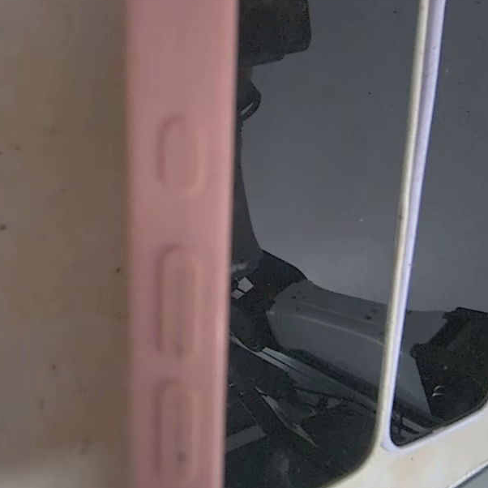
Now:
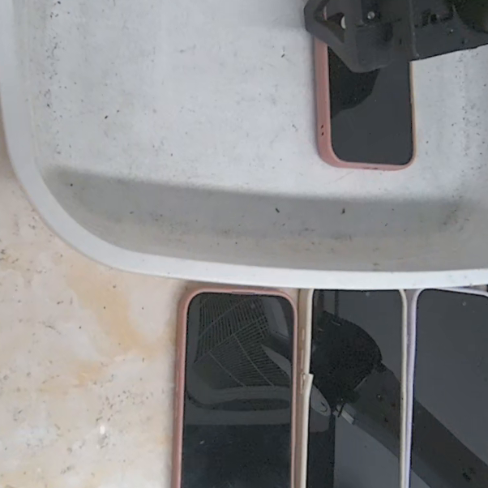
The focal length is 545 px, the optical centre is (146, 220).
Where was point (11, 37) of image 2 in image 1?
out of view
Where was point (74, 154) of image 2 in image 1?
out of view
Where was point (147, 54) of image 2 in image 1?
out of view
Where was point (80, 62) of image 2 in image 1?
out of view
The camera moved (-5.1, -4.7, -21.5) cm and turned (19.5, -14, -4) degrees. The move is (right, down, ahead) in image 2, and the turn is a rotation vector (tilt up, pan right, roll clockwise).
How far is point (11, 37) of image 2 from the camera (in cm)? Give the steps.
Same point in image 1: out of view, so can't triangulate
Depth by eye ≈ 21.3 cm
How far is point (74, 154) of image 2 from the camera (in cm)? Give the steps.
Same point in image 1: out of view, so can't triangulate
Depth by eye ≈ 29.7 cm
